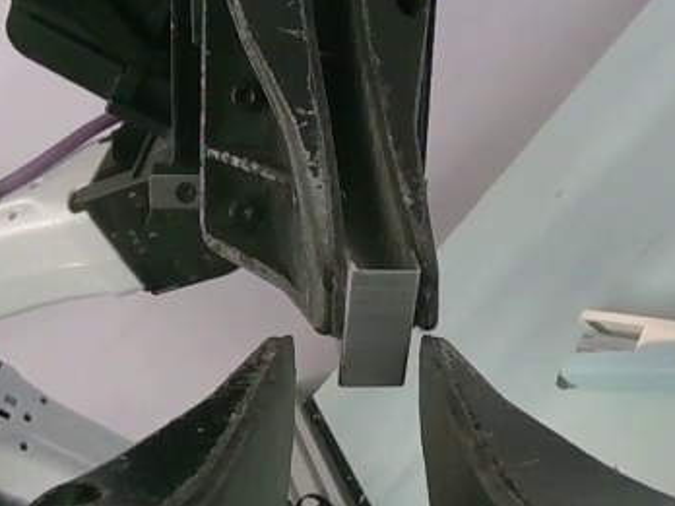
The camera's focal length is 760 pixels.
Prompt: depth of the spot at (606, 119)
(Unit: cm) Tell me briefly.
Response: The camera sees the spot at (606, 119) at a depth of 74.7 cm.

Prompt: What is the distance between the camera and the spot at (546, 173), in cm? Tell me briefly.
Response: The spot at (546, 173) lies at roughly 76.9 cm from the camera.

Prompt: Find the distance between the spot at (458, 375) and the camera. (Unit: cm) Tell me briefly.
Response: Measured from the camera, the spot at (458, 375) is 11.5 cm away.

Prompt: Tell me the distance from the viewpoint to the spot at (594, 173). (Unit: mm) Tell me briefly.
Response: Along the camera's viewing axis, the spot at (594, 173) is 708 mm out.

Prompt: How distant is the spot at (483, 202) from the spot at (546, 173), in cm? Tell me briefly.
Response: The spot at (483, 202) lies at a distance from the spot at (546, 173) of about 8.2 cm.

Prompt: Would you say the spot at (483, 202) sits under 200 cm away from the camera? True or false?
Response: True

